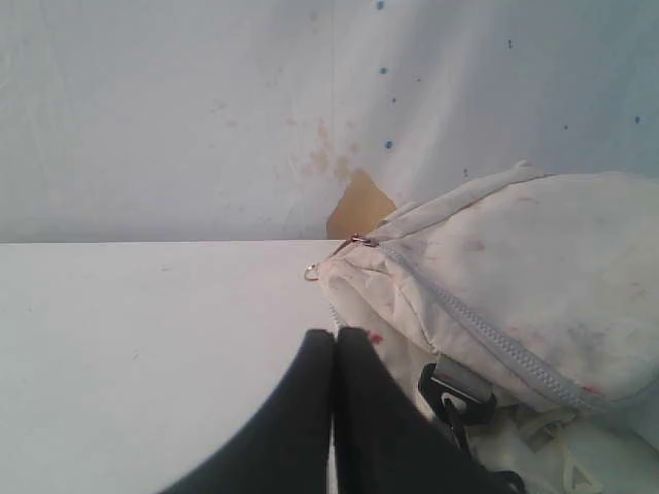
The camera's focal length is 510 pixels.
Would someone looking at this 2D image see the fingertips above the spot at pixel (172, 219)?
no
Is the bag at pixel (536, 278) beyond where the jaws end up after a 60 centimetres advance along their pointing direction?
no
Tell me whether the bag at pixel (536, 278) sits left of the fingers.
no
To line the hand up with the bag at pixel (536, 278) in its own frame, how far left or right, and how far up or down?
15.6 centimetres right, 10.1 centimetres down
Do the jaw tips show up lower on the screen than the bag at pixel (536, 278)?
yes
